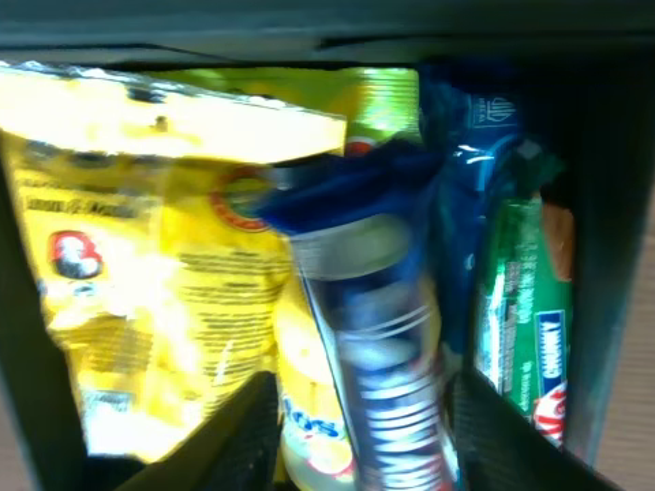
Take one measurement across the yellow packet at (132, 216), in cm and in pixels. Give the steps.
Actual size ≈ 13.5 cm
Edges: (90, 451), (157, 82)
Size in the image = √((157 - 90)² + (451 - 82)²) = 375 px
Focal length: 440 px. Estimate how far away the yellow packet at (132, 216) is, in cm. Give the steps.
Distance = focal length · actual size / size in the image = 440 · 13.5 / 375 = 15.8 cm
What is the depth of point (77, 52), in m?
0.12
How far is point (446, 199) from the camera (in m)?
0.14
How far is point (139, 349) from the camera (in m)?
0.15
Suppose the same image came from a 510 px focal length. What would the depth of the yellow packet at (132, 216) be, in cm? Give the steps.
Distance = focal length · actual size / size in the image = 510 · 13.5 / 375 = 18.4 cm
